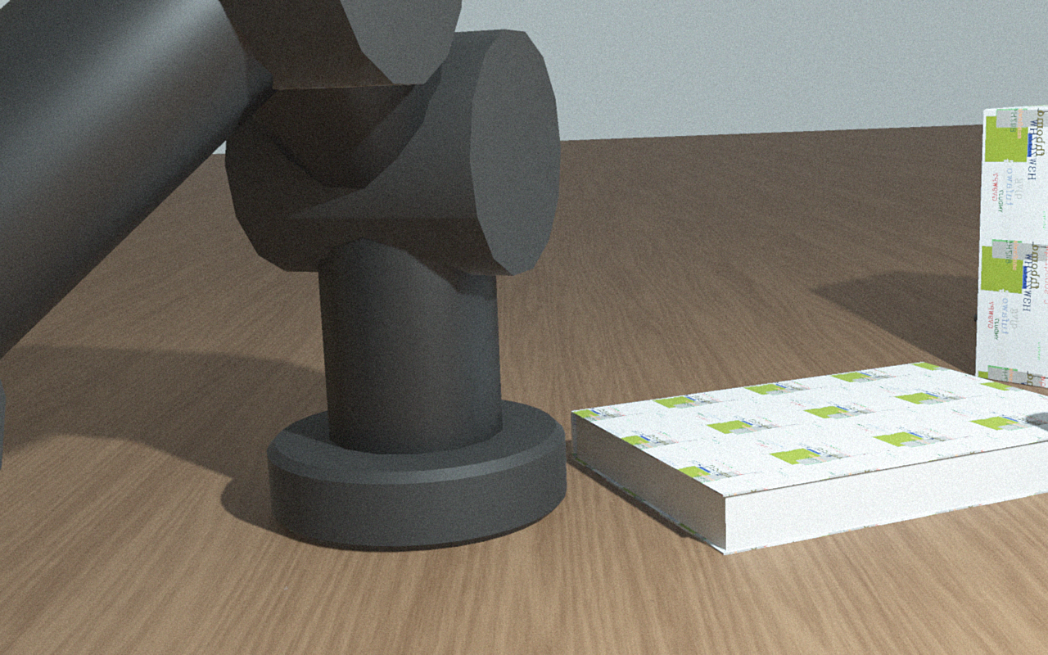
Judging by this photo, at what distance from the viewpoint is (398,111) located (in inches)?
18.84

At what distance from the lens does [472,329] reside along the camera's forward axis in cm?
53.9

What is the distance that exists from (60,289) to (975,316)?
74.4cm

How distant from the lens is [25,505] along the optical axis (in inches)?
23.54

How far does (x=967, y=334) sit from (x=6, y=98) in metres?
0.73

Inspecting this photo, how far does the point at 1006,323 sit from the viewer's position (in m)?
0.76

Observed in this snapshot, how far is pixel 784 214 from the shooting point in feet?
5.92

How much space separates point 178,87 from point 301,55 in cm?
4.1

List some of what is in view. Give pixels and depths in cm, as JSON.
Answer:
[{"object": "book", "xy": [819, 453], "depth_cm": 54.5}]

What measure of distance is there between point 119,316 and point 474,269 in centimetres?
70.8

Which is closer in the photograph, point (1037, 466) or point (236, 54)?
point (236, 54)

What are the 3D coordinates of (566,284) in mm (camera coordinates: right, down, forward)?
(42, -43, 1226)

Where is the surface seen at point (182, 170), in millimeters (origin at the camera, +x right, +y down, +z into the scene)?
(-118, -54, 422)

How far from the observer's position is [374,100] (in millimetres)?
468

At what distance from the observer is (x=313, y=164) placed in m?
0.49

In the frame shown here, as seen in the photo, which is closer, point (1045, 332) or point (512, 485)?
point (512, 485)

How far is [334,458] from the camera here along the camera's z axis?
0.54 m

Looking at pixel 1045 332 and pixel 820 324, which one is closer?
pixel 1045 332
